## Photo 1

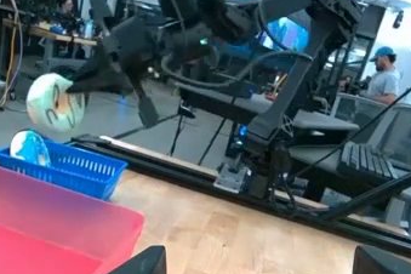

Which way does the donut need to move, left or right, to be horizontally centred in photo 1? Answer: right
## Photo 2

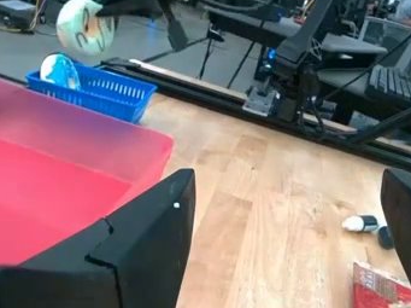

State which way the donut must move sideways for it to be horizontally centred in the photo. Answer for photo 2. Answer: right
